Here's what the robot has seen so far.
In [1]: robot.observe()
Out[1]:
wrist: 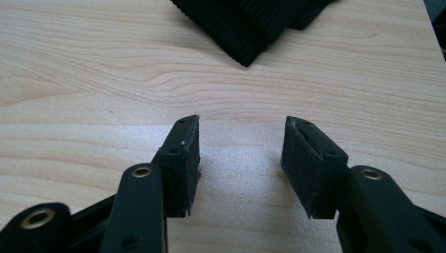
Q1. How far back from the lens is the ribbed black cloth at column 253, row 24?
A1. 0.137m.

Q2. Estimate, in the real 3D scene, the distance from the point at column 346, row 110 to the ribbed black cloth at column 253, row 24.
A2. 0.073m.

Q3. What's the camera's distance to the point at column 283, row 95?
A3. 0.133m.

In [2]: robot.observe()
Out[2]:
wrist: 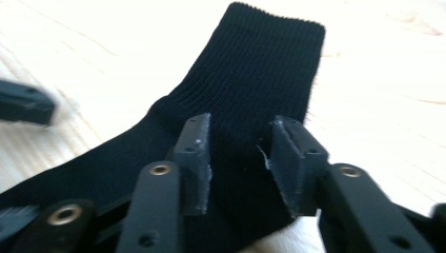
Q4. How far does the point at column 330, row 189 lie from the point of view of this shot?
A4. 0.064m.

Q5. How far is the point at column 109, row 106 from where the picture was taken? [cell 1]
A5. 0.130m.

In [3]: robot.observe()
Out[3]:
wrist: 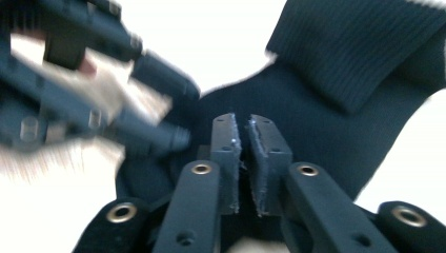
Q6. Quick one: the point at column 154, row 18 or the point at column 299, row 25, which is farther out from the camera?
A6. The point at column 154, row 18.

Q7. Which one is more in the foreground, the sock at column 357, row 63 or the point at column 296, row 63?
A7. The sock at column 357, row 63.

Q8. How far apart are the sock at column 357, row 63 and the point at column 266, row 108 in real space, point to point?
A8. 0.054m.

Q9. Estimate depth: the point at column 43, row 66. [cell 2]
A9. 0.154m.

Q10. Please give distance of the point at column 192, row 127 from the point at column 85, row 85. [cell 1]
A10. 0.093m.

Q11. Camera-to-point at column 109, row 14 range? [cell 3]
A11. 0.130m.

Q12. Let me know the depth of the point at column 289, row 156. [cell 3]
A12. 0.073m.

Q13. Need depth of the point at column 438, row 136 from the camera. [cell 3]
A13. 0.136m.

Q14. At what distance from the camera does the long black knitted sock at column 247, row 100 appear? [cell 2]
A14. 0.120m.

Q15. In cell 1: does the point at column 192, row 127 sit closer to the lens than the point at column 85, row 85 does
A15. Yes.

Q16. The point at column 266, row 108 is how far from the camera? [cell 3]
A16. 0.133m.

